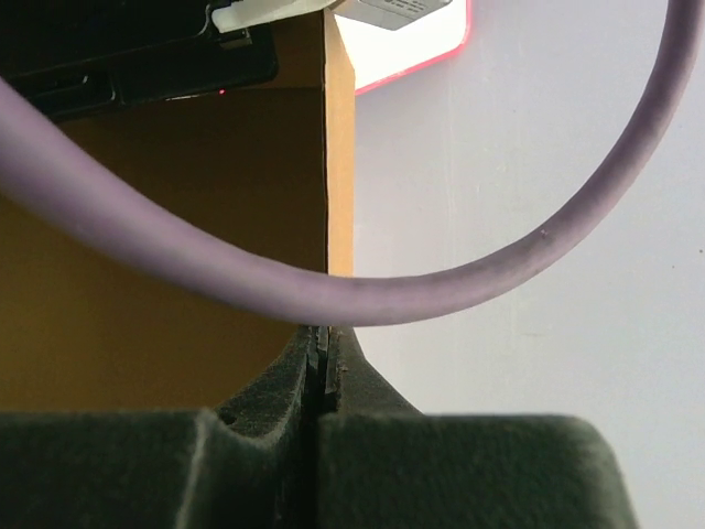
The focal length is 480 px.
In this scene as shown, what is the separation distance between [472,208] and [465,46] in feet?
0.611

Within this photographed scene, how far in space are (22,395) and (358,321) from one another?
0.570 feet

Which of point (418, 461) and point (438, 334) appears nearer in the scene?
point (418, 461)

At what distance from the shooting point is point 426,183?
0.570 meters

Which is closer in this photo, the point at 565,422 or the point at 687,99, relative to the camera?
the point at 565,422

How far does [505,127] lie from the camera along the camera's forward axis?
544 mm

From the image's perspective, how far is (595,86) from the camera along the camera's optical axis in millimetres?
511

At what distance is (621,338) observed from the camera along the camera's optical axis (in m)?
0.517

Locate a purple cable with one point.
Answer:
[208,265]

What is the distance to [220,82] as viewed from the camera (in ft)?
0.500

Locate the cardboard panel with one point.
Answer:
(153, 309)

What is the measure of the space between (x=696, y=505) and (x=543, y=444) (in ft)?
2.090

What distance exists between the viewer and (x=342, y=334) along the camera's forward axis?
4.83 inches

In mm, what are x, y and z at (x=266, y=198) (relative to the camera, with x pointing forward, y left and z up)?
(173, 31, 24)

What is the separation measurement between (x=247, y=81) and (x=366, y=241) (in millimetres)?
442

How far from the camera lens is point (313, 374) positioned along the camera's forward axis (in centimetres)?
9.9

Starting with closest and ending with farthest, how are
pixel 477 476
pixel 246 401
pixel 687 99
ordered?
pixel 477 476 → pixel 246 401 → pixel 687 99

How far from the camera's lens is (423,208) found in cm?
57.2

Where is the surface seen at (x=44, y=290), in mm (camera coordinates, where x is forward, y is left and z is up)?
(185, 121, -10)
